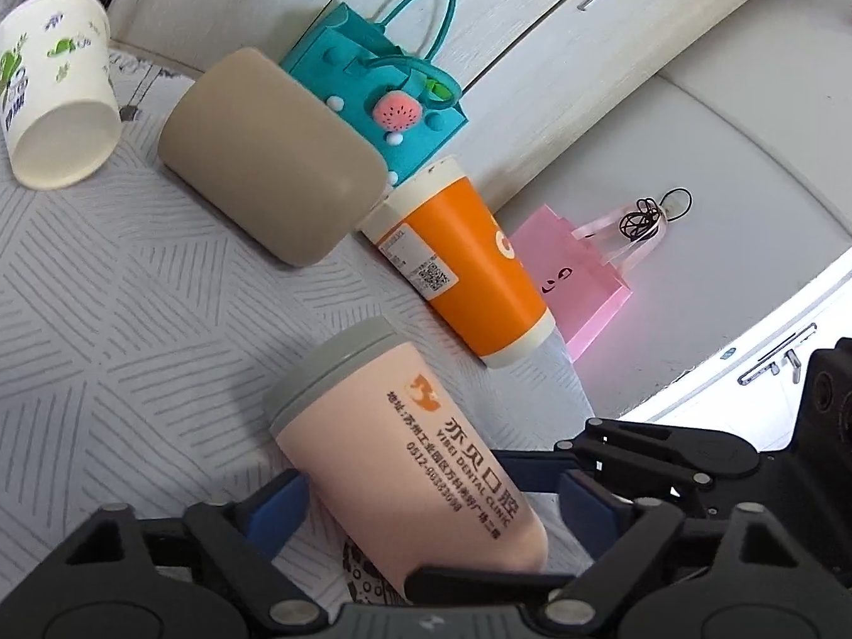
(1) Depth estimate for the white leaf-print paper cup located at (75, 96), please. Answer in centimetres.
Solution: About 11.6 cm.
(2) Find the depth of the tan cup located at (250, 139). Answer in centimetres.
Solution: The camera is 18.0 cm from the tan cup located at (250, 139).
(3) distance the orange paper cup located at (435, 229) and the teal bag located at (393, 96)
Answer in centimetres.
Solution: approx 47.0 cm
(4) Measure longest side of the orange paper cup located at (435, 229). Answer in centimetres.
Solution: Roughly 13.5 cm.
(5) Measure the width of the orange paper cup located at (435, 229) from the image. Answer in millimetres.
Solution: Looks like 67 mm.
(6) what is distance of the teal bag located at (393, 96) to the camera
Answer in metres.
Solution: Approximately 0.615 m.
